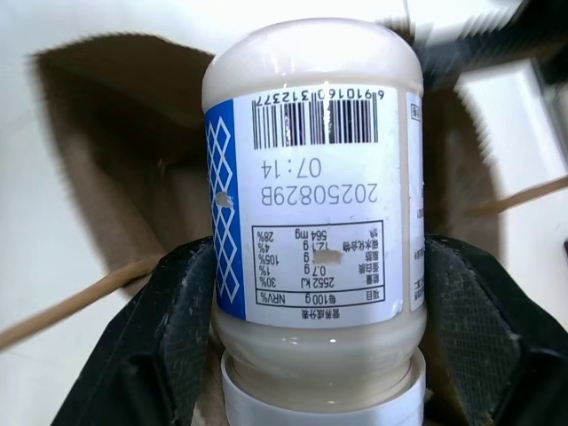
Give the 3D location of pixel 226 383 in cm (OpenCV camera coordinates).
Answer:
(-1.3, 4.2, 8.5)

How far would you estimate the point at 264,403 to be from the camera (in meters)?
0.08

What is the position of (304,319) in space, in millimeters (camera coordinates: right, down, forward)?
(5, 23, 74)

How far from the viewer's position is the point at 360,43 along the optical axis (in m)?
0.07

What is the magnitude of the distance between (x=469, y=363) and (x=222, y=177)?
66mm

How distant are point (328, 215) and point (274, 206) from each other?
0.01 metres

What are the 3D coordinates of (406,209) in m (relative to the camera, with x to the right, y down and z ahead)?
(0.029, -0.001, 0.079)

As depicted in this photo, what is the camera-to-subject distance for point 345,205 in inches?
2.87

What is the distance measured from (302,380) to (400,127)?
6.0 cm

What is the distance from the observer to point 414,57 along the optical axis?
85mm

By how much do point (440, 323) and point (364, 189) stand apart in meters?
0.04

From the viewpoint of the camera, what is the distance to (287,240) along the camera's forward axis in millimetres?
74

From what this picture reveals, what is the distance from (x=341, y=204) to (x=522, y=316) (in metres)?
0.04

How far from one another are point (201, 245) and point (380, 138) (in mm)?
50

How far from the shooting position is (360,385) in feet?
0.25

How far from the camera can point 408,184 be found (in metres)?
0.08

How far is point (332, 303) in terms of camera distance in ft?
0.24

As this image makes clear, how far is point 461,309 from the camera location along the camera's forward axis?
0.07 m
